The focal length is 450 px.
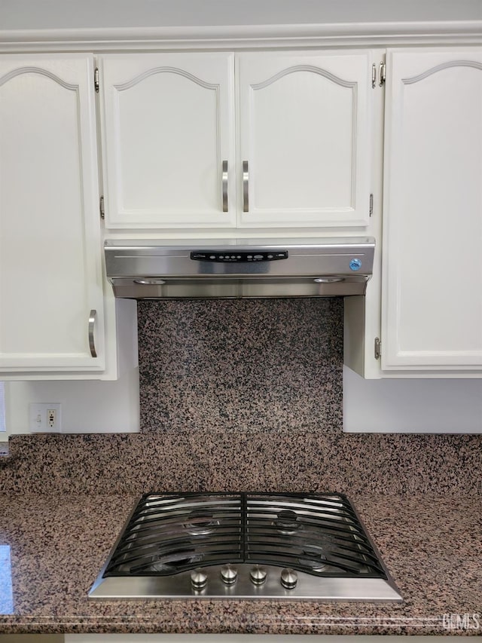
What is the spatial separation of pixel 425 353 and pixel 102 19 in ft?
5.18

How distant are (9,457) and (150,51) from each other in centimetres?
136

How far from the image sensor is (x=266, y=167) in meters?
1.25

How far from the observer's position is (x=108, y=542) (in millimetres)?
1267

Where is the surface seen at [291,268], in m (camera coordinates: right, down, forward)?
(0.13, -0.14, 1.20)

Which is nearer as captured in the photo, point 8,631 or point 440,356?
point 8,631

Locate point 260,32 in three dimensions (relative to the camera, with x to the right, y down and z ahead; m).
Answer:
(0.05, -0.76, 1.20)

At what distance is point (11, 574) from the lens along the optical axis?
113cm

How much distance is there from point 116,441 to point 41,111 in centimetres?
104

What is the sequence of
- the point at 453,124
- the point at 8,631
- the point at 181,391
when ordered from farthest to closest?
the point at 181,391
the point at 453,124
the point at 8,631

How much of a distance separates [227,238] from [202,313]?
375 mm

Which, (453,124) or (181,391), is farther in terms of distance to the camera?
(181,391)

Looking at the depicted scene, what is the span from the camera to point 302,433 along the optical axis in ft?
5.08

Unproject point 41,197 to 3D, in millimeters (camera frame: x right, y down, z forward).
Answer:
(-560, -347, 1279)

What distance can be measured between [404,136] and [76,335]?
1068 millimetres

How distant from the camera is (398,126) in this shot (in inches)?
48.7

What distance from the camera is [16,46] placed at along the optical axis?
48.9 inches

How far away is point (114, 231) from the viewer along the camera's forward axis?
4.23ft

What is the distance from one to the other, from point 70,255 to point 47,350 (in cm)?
28

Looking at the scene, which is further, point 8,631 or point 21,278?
point 21,278

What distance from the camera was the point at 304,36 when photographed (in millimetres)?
1215

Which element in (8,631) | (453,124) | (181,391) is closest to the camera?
(8,631)

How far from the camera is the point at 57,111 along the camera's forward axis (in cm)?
126
